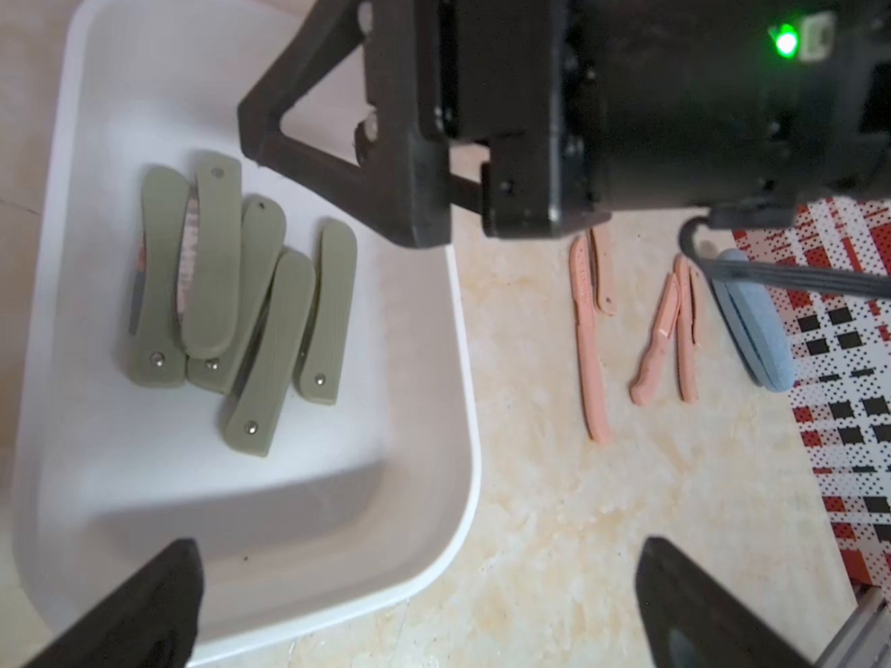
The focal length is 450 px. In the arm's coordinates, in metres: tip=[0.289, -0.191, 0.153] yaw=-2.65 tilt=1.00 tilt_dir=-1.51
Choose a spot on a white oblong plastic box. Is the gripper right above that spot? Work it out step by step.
White oblong plastic box: at (326, 527)
Spot straight below the gripper: (244, 534)
Error right in the picture ≈ 0.040 m
Error up in the picture ≈ 0.002 m
Picture right, in the arm's axes = (cos(yaw), sin(yaw)) = (cos(-2.65), sin(-2.65)) = (-0.882, -0.472)
Picture up, in the arm's axes = (-sin(yaw), cos(yaw)) = (0.472, -0.882)
Move = error right · picture right + error up · picture up = 0.040 · (-0.882, -0.472) + 0.002 · (0.472, -0.882) = (-0.034, -0.021) m
New position = tip + move = (0.289, -0.191) + (-0.034, -0.021) = (0.255, -0.212) m
Length of the move = √((-0.034)² + (-0.021)²) = 0.040 m
Lined up (within 0.02 m)? 0.040 ≥ 0.02, so no
